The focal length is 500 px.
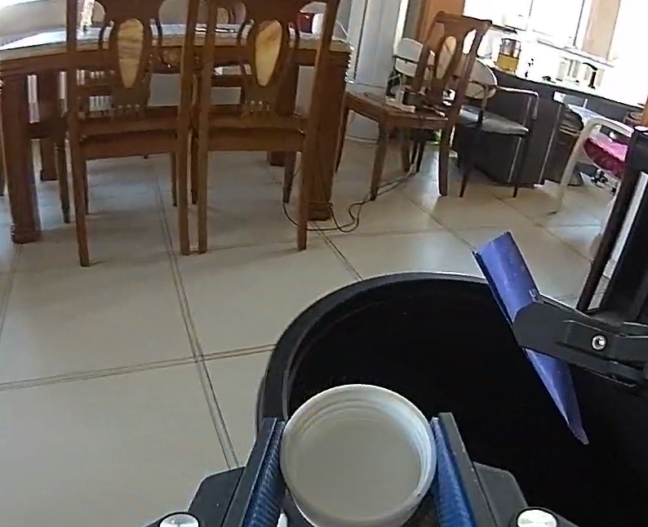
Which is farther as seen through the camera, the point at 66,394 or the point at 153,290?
the point at 153,290

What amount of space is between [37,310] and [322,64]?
123.1 cm

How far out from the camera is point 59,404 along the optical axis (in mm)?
1092

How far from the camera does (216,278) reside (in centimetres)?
167.7

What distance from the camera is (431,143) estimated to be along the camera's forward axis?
3.10 metres

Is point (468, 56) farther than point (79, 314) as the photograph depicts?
Yes

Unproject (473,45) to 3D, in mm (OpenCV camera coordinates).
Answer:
(735, -1121, 2317)

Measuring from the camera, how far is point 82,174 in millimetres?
1582

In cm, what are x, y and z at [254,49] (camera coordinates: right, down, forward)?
(-23.4, -70.1, 154.0)

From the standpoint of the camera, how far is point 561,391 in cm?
18.2

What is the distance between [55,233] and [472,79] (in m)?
2.12

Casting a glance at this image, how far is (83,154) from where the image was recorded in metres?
1.56

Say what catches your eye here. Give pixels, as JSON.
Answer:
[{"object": "white ribbed plastic bottle cap", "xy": [356, 463]}]

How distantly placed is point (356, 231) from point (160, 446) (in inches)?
51.67

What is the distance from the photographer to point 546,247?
2.28m

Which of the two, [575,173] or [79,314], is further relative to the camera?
[575,173]

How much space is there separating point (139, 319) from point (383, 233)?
1.12 meters

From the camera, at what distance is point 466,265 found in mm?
2011
